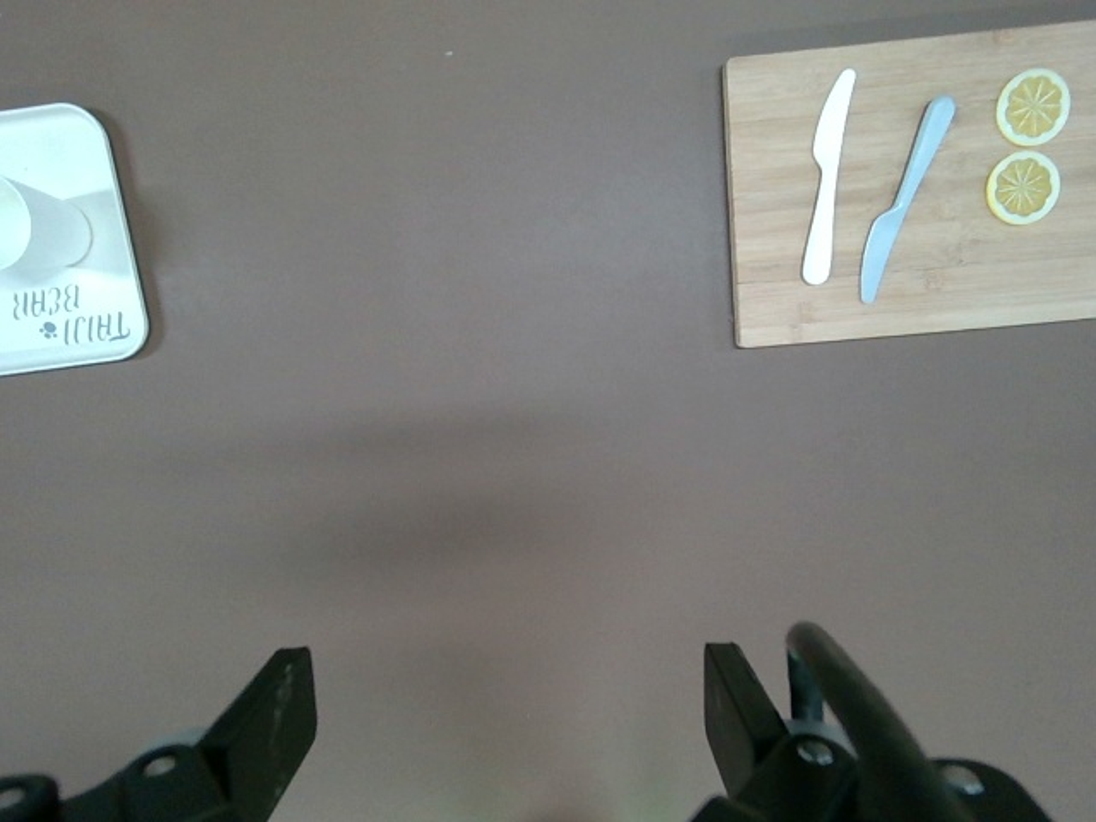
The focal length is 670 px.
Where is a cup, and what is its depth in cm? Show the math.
Pixel: (43, 230)
Edge pixels: (45, 194), (45, 268)
Apparent size = 268 - 194 = 74 px
True size ≈ 5.9 cm
Distance from the camera = focal length * true size / apparent size = 670 * 5.9 / 74 = 53.4 cm
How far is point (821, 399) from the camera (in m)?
0.589
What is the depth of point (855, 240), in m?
0.559
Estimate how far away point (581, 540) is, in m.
0.614
